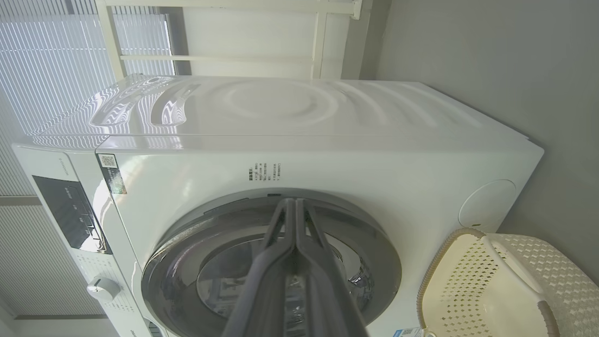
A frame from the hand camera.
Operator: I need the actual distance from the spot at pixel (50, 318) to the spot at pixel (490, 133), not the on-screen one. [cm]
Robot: roughly 276.8 cm
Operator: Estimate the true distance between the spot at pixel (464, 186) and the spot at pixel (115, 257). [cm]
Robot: roughly 62.1 cm
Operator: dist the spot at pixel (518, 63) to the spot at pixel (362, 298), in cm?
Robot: roughly 55.1 cm
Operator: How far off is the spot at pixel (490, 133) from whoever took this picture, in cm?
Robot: roughly 49.3 cm
